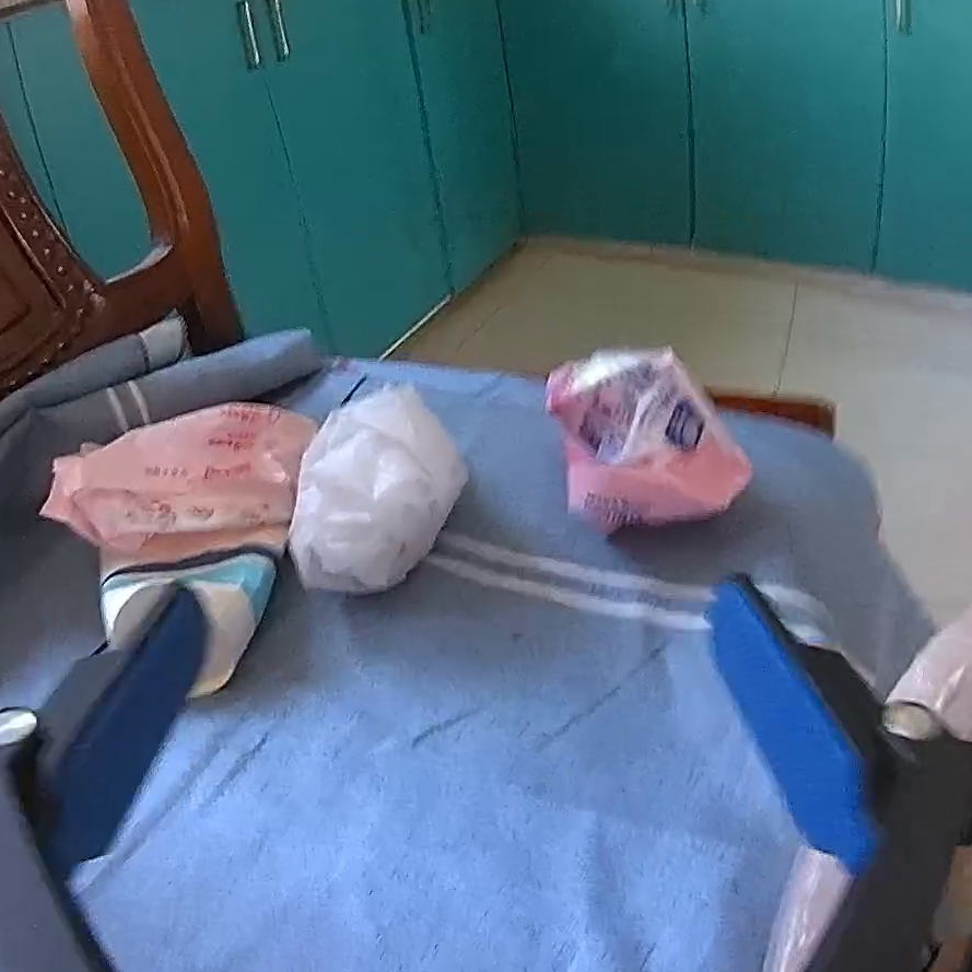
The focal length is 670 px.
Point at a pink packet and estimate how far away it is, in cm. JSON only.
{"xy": [652, 454], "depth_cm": 23.4}
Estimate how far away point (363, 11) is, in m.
0.97
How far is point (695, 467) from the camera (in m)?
0.23
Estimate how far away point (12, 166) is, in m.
0.31
